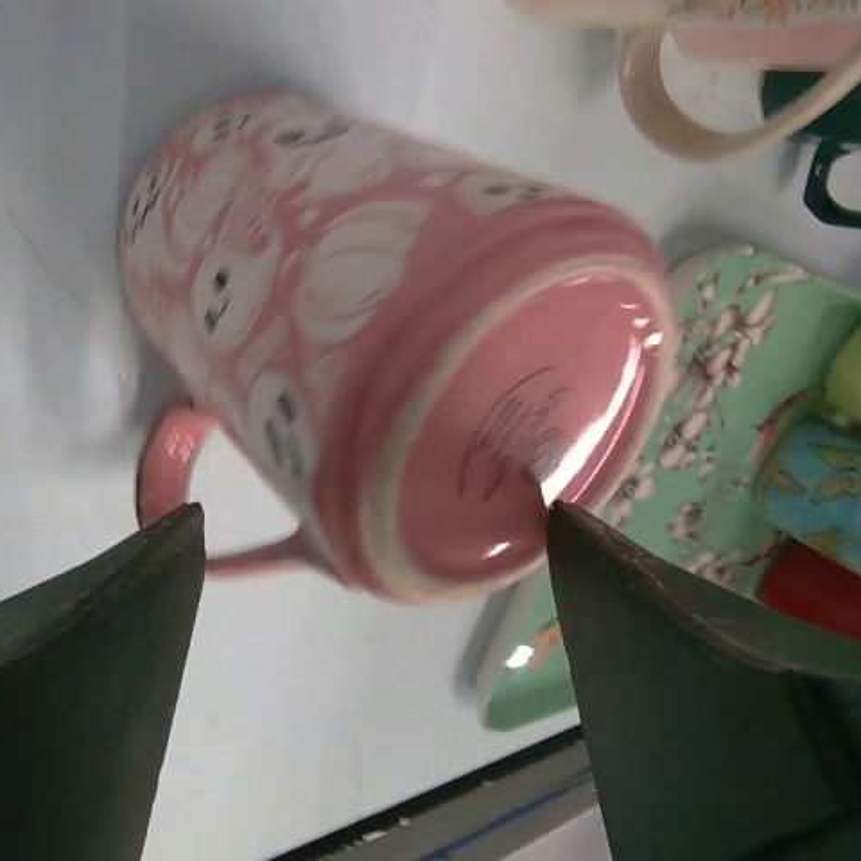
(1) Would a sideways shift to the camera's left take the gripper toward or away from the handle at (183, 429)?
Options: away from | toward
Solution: toward
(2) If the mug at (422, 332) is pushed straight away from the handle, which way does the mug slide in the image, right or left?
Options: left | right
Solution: right
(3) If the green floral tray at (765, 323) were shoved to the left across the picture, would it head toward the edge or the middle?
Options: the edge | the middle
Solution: the middle
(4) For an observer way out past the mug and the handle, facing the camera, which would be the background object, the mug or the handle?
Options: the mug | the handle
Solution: the mug
